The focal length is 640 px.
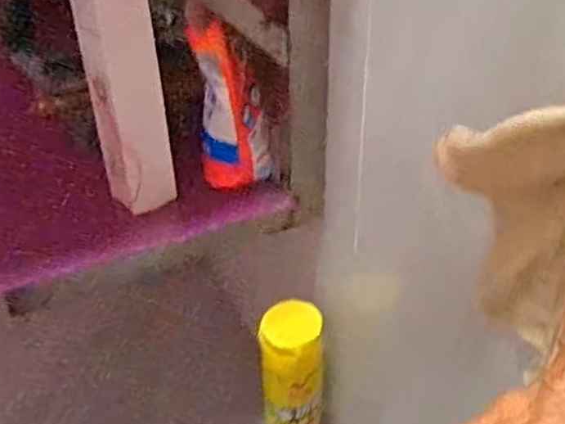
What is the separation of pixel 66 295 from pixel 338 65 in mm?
382

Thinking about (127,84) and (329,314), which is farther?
(329,314)

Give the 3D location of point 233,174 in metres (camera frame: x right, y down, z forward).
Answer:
(-0.042, -0.035, 0.602)

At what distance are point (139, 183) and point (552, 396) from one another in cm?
40.8

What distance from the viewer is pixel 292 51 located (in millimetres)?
538

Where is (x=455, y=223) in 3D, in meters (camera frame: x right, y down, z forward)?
(0.124, 0.009, 0.451)

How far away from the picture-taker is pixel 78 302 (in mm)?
740

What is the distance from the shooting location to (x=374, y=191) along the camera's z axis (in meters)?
0.552

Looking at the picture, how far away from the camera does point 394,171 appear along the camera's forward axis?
521 millimetres

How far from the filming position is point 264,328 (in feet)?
2.226

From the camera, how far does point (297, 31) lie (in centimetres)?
52.9

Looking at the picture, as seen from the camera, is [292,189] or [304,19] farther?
[292,189]

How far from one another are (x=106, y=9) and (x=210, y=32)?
3.11 inches

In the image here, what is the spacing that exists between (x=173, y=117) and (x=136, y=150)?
4.0 centimetres

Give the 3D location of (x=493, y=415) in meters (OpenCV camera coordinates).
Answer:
(0.096, 0.093, 0.288)

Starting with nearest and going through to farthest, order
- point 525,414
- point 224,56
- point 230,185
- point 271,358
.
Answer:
point 525,414
point 224,56
point 230,185
point 271,358

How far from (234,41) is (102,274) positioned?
0.333m

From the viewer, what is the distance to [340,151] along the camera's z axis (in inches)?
22.87

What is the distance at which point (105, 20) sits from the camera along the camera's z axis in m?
0.489

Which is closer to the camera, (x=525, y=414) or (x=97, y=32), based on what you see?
(x=525, y=414)

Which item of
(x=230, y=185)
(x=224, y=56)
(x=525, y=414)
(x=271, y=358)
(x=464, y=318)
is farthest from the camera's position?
(x=271, y=358)

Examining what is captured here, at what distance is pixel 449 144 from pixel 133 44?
0.942 feet

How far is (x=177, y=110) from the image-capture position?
1.868ft
